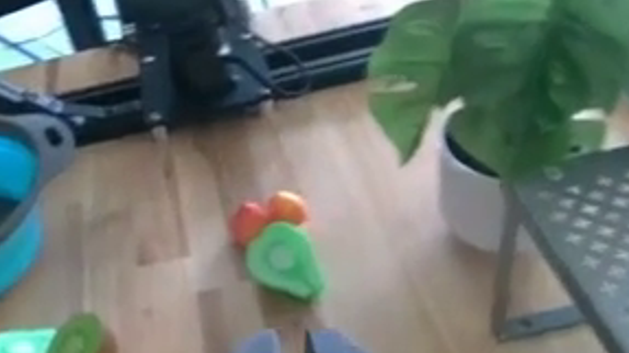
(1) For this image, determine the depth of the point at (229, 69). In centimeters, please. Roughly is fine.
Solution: 67cm
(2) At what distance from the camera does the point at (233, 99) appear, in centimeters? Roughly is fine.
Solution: 68cm
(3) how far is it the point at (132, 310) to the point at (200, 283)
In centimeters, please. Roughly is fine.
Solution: 6cm
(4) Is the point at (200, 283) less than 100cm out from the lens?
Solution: Yep
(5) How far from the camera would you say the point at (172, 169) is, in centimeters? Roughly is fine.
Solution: 64cm
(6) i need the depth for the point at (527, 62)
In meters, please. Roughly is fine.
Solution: 0.37m
